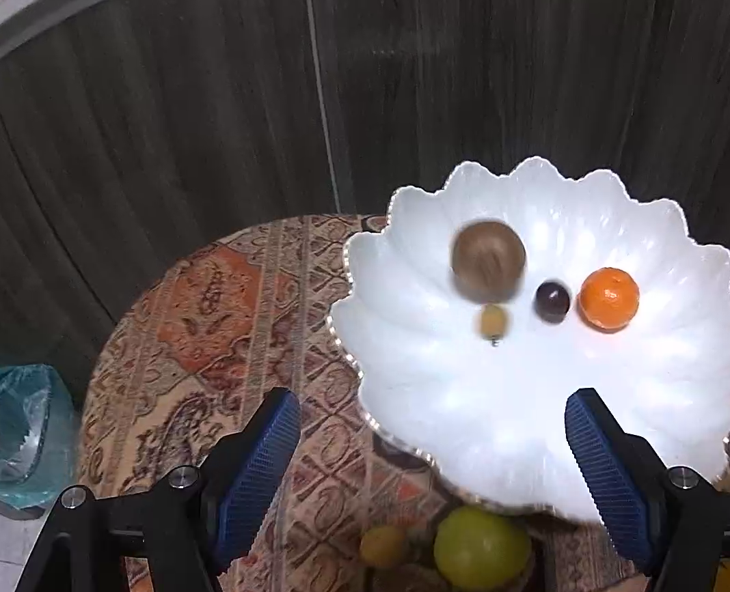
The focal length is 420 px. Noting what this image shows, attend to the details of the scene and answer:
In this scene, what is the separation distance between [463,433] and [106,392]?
275 mm

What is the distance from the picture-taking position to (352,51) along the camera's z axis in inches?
15.37

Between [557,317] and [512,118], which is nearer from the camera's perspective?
[557,317]

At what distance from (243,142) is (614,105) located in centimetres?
50.2

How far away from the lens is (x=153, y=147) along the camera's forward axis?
1.382 ft

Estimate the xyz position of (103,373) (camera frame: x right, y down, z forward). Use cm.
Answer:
(-22.5, 6.6, 30.3)

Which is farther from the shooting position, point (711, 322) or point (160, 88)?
point (160, 88)

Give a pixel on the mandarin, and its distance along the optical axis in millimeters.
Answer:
(609,298), 253 millimeters

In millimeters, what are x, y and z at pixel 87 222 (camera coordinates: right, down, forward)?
(-375, -91, 466)

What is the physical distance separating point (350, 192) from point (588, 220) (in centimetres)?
30.4

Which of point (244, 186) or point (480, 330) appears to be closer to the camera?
point (480, 330)

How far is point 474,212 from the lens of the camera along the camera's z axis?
322 mm

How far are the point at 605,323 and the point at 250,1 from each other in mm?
430

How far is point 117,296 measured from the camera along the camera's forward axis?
1.842ft

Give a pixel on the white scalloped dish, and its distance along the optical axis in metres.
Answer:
(698, 365), 0.218 metres

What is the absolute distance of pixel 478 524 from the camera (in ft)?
0.564

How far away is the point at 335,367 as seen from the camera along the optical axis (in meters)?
0.290

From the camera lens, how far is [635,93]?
18.05 inches

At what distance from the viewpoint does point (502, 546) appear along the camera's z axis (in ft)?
0.537
